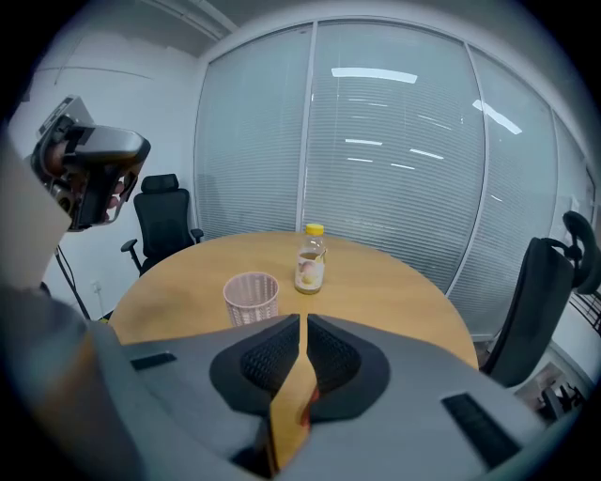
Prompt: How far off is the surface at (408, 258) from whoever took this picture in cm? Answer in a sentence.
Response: The camera is 75.1 centimeters from the surface at (408, 258).

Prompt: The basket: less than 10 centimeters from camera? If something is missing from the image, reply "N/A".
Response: no

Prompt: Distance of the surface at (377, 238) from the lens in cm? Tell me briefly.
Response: Close to 78.4 centimeters.

